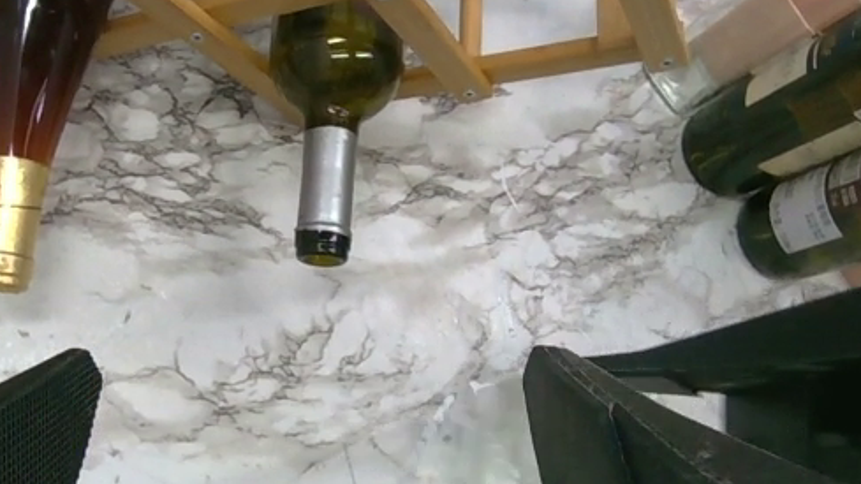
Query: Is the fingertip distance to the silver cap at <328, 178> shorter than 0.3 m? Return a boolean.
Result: True
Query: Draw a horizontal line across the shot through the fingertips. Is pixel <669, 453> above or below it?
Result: Below
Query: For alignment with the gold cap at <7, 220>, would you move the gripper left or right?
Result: left
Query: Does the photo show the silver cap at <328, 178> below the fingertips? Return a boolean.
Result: False
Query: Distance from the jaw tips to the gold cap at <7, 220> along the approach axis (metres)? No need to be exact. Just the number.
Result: 0.17
